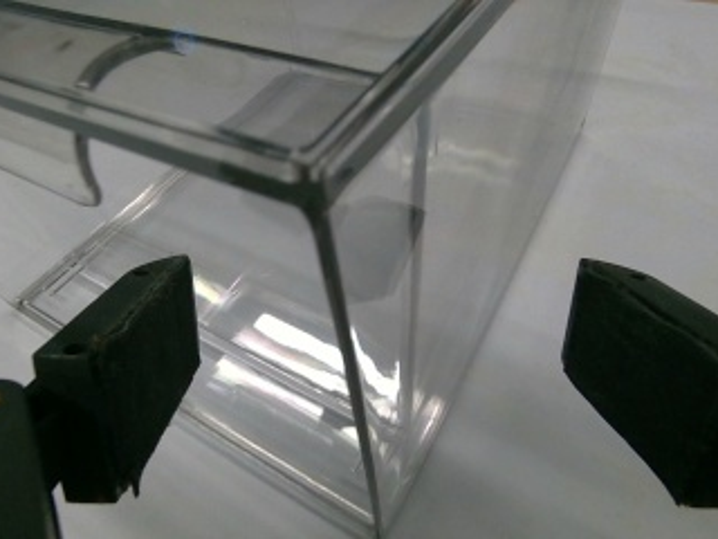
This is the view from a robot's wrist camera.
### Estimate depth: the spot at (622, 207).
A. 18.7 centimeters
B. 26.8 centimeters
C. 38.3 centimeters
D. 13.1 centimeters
A.

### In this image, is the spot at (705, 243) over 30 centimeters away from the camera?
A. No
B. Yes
A.

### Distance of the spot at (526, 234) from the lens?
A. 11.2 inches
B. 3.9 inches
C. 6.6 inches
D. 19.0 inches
C.

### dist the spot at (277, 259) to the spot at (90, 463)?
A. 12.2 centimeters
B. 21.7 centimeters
A.

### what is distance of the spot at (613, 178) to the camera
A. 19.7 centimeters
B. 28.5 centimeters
A.

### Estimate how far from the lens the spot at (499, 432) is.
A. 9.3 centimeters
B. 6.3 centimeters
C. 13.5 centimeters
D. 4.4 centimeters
C.

